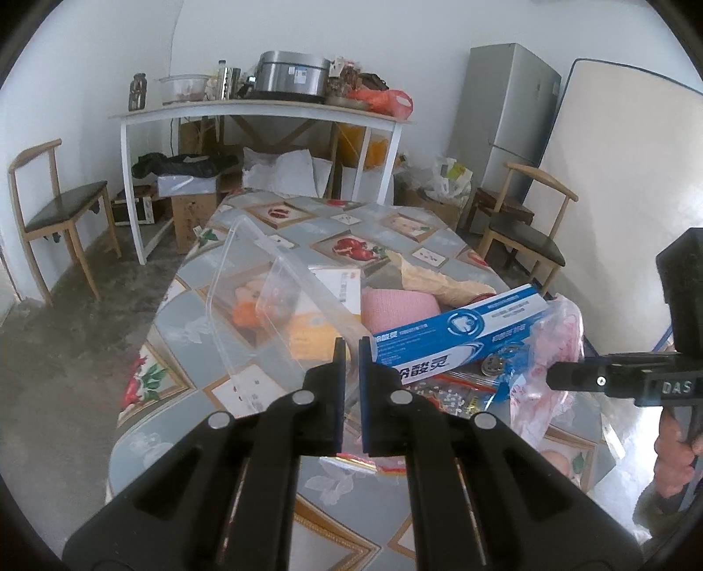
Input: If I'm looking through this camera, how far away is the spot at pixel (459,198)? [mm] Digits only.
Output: 1705
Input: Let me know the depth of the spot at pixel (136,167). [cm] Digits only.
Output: 83.2
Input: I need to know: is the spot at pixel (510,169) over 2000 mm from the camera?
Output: no
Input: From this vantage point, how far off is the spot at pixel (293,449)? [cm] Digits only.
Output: 6.0
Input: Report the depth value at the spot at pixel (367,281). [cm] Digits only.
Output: 41.3
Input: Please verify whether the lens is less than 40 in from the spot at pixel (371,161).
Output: no
